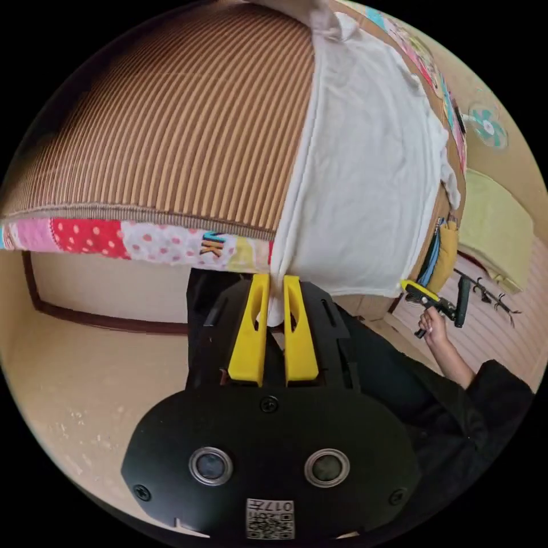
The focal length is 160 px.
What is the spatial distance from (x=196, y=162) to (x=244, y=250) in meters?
0.116

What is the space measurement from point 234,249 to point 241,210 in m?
0.050

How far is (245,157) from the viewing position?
0.136 meters

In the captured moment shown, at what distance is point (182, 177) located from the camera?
12.3 centimetres

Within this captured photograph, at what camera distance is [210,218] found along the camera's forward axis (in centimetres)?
15.9

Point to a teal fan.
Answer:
[487, 127]

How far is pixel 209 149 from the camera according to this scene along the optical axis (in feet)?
0.392

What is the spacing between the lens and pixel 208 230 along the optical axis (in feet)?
0.547

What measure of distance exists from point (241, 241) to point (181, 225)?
73 millimetres

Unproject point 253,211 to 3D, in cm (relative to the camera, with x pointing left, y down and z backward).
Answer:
(2.8, -7.7, -17.3)

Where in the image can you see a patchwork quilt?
[131,240]

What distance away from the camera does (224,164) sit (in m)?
0.134

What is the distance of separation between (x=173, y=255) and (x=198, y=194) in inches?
3.29

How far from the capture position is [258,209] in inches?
6.80

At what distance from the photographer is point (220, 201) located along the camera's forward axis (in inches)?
6.04

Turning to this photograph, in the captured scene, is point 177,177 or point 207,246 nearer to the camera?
point 177,177

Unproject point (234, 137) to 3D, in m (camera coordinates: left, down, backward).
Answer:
(0.042, -0.141, -0.119)
